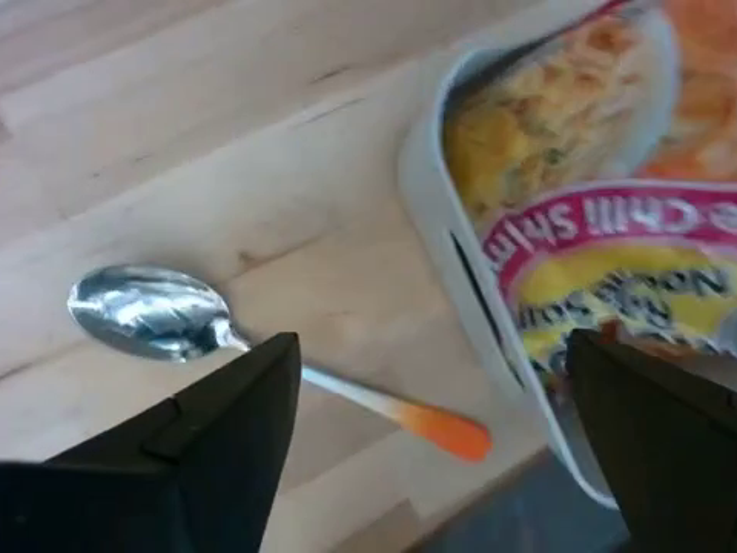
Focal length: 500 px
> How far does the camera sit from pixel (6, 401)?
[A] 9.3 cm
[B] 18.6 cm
[B]
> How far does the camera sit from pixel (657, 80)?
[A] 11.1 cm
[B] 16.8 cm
[A]
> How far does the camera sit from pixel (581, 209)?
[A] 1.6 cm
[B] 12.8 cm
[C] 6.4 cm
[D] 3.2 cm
[B]
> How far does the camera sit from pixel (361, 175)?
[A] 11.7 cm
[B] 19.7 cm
[B]
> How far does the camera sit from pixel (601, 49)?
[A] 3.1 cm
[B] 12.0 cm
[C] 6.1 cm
[B]
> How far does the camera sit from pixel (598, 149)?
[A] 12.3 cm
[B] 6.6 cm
[A]
